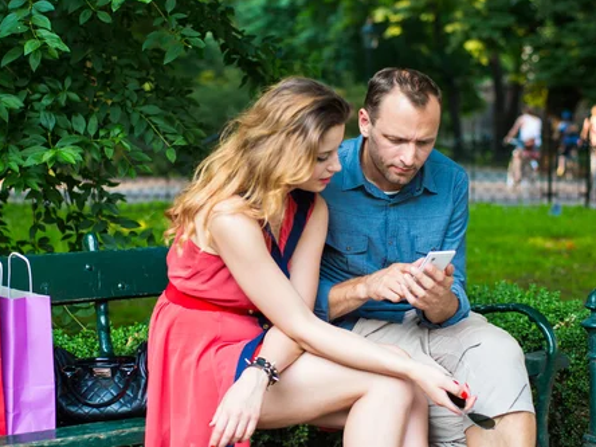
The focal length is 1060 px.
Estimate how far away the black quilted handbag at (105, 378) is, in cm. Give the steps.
Opposite edges: (55, 383), (146, 383)
Real size ~ 29.5 cm
Size in pixels = 146 - 55 = 91 px
Depth = focal length * real size / size in pixels = 1060 * 29.5 / 91 = 343.6 cm
